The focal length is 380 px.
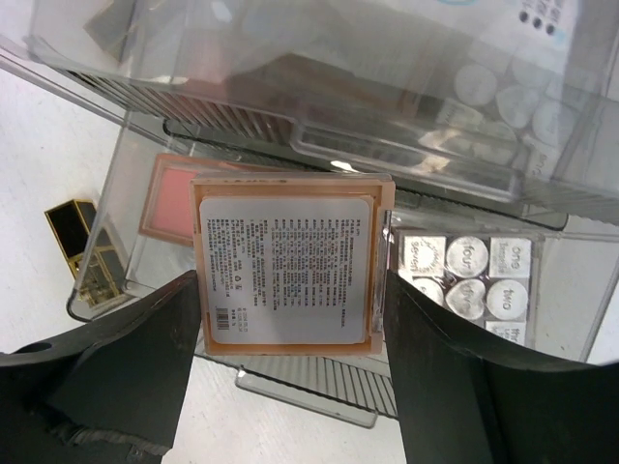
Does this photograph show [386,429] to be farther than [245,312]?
Yes

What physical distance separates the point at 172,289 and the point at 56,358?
55mm

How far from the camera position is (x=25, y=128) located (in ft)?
0.890

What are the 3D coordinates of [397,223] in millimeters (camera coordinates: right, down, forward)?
(63, -10, 272)

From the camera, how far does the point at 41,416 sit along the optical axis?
0.059m

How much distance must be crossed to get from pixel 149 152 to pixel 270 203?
18.2 cm

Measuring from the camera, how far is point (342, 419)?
10.94 inches

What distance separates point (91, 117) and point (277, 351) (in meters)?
0.235

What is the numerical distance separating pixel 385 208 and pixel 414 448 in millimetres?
74

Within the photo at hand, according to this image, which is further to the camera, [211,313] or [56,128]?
[56,128]

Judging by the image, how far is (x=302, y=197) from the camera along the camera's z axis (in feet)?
0.422

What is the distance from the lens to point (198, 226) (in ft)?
0.419

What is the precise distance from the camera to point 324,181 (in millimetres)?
128

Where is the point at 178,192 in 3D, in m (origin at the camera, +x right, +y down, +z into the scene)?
(-0.069, -0.024, 0.198)

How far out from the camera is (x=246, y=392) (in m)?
0.278

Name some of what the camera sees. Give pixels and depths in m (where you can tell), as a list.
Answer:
- flat brown palette (285, 261): 0.133 m
- grey palette (464, 280)
- pink palette (166, 197): 0.199 m

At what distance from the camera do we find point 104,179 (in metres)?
0.272

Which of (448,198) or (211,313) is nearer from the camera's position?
(211,313)
